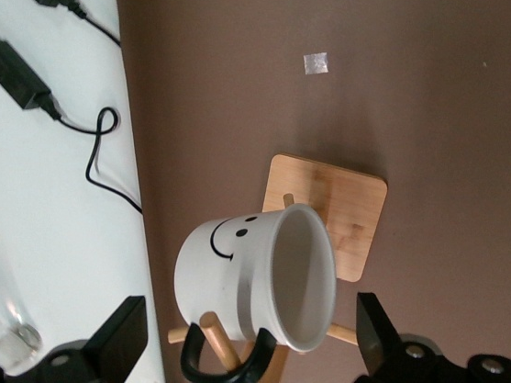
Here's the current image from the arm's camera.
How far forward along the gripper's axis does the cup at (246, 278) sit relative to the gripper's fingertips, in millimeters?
The cup at (246, 278): 39 mm.

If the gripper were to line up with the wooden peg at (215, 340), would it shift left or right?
Hmm, left.

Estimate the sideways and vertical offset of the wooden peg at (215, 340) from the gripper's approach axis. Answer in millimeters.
Move 21 mm to the left and 29 mm down.

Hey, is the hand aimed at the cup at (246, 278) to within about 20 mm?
yes

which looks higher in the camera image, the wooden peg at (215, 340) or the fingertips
The fingertips are higher in the camera image.

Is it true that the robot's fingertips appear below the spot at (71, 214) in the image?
Yes.

